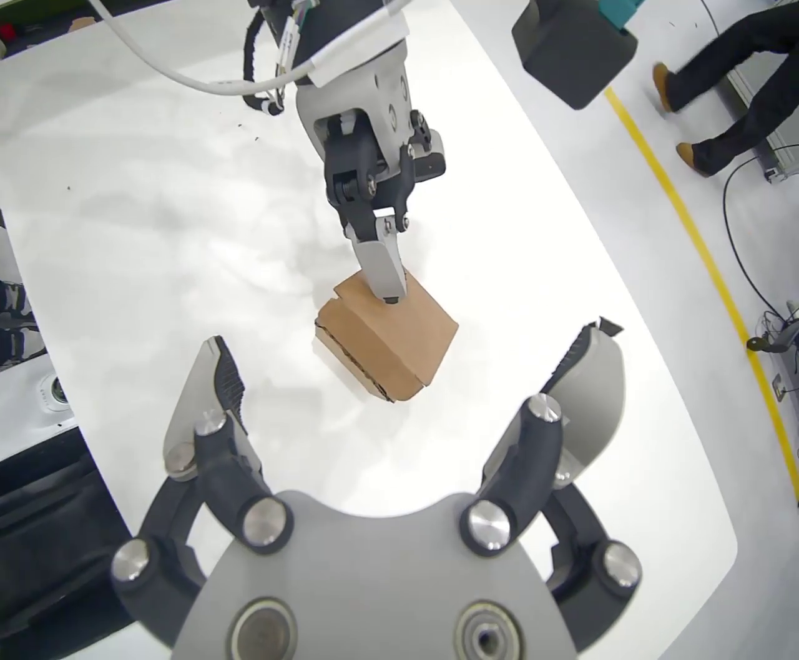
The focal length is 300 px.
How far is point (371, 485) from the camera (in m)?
0.282
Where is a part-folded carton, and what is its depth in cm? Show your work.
Pixel: (387, 341)
Edges: (341, 282), (432, 378)
Size in the image = √((432 - 341)² + (378 - 282)²) = 132 px
Real size ≈ 8.2 cm
Depth = focal length × real size / size in the image = 300 × 8.2 / 132 = 18.6 cm
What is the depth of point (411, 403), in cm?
30.0
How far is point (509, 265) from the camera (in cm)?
34.5
